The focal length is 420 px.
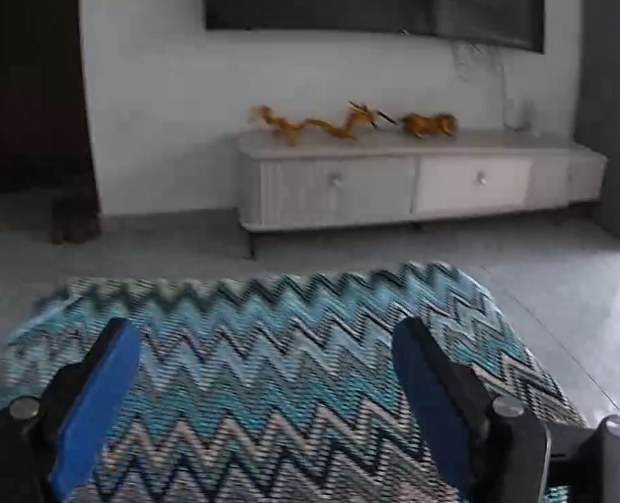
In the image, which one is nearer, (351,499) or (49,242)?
(351,499)

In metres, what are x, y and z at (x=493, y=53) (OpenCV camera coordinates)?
(0.879, -0.886, 1.677)

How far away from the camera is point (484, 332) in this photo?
47.8 centimetres

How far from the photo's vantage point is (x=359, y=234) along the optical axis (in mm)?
1730

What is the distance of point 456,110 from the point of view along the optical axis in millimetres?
1764

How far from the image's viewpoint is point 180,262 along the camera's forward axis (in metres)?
1.516

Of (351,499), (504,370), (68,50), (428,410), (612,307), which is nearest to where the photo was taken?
(428,410)

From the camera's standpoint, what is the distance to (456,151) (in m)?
1.538

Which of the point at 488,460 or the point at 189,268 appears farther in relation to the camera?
the point at 189,268

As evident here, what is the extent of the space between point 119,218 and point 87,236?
164 mm

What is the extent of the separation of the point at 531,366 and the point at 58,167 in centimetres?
241.1

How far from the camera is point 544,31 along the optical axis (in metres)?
1.604

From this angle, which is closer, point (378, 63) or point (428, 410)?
point (428, 410)

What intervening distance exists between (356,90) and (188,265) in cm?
95.5

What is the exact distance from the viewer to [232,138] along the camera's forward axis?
1601 mm

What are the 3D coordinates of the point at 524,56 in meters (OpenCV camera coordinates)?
(1.083, -0.913, 1.717)

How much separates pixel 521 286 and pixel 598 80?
1.291 meters

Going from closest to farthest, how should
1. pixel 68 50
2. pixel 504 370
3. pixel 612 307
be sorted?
pixel 504 370 → pixel 612 307 → pixel 68 50

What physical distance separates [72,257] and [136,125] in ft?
1.959

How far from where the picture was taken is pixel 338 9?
55.56 inches

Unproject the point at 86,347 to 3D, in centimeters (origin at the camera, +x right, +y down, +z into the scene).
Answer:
(-24.7, 11.4, 42.1)

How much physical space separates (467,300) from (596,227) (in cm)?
192.0

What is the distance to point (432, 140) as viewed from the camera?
1.593m
